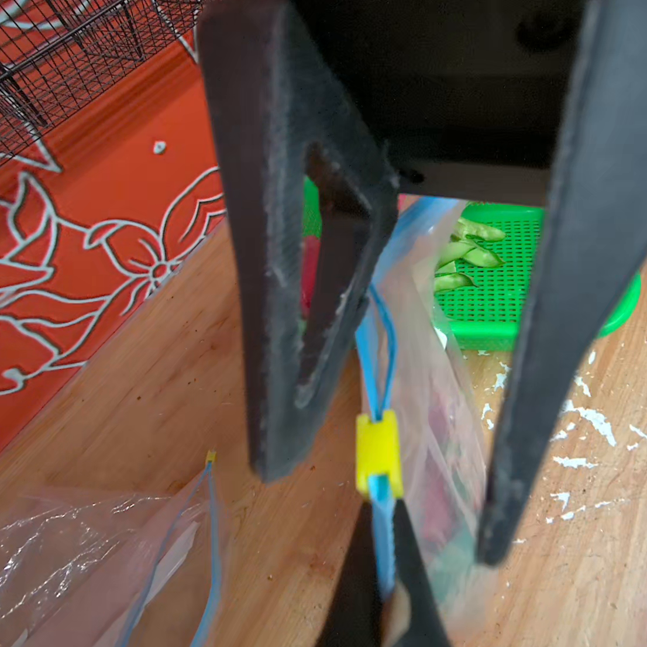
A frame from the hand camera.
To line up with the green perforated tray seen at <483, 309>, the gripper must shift right.
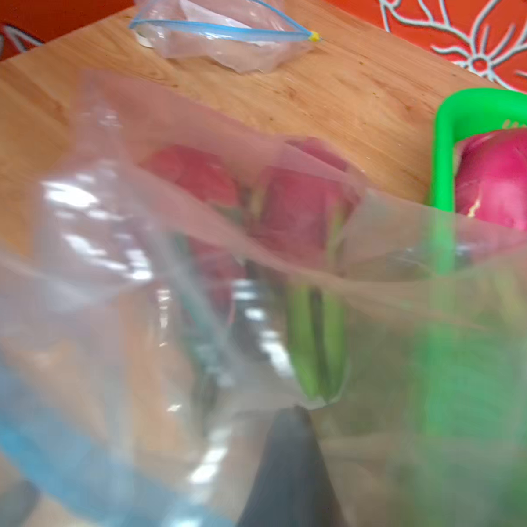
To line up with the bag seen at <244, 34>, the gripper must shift left.
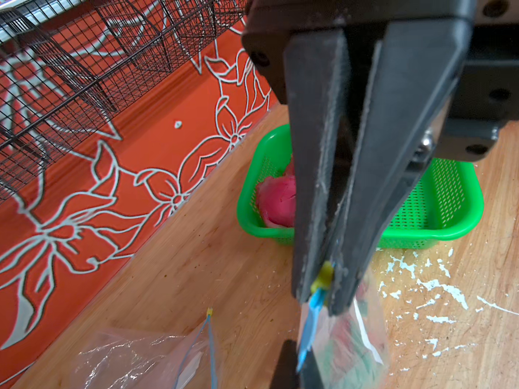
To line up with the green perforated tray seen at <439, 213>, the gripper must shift right.
